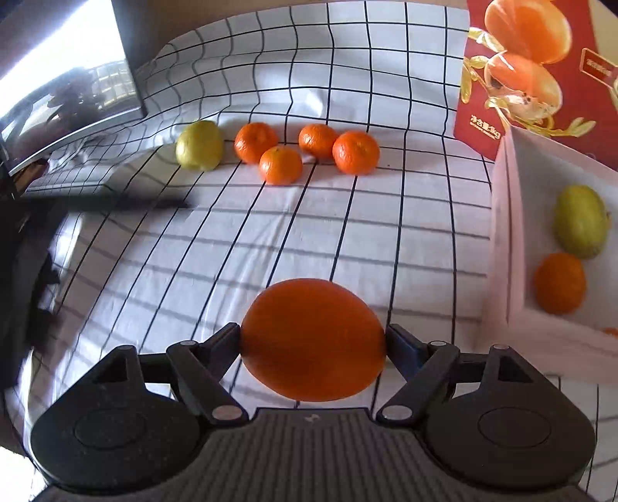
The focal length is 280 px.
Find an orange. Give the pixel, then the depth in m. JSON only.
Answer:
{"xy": [559, 284], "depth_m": 0.144}

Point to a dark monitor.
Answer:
(65, 77)

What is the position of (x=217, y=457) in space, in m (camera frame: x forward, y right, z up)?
(0.042, -0.018, -0.037)

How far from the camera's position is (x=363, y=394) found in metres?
0.165

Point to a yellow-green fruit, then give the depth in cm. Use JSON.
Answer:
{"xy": [200, 145], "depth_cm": 29.1}

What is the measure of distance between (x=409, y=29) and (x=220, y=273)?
339mm

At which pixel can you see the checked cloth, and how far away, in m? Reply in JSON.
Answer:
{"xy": [347, 231], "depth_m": 0.241}

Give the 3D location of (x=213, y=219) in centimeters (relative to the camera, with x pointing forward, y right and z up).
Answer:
(27.7, -9.9, 4.0)

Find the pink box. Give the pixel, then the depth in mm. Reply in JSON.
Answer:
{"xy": [506, 247], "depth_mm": 157}

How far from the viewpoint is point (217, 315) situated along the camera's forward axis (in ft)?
0.704

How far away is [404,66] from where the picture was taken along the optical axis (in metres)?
0.285

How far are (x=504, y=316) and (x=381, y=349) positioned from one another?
79mm

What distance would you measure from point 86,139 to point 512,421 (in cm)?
67.0

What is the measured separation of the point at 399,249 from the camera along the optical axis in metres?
0.224

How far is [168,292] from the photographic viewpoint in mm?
234

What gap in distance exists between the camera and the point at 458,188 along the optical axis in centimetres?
25.2

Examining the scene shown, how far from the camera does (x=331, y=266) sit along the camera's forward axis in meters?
0.224

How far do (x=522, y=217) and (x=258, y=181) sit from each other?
251 mm

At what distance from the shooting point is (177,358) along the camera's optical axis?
78mm

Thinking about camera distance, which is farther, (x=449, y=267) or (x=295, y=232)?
(x=295, y=232)

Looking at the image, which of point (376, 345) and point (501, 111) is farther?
point (501, 111)

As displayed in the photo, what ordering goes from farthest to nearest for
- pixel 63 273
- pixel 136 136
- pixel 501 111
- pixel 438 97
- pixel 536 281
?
1. pixel 136 136
2. pixel 438 97
3. pixel 63 273
4. pixel 501 111
5. pixel 536 281
